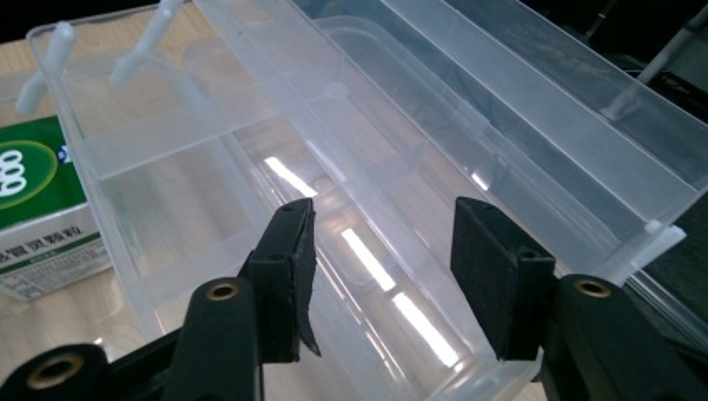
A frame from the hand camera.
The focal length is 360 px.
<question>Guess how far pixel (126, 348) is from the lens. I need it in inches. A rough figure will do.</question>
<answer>10 inches</answer>
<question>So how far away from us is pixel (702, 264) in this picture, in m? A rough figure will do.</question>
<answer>1.11 metres</answer>
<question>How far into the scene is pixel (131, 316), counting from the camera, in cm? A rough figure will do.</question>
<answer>26 centimetres</answer>
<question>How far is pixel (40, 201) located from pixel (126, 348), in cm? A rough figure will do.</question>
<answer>11 centimetres</answer>
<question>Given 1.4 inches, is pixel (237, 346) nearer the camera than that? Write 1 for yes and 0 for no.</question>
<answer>0</answer>
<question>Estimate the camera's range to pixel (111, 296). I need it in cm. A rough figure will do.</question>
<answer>26 centimetres</answer>
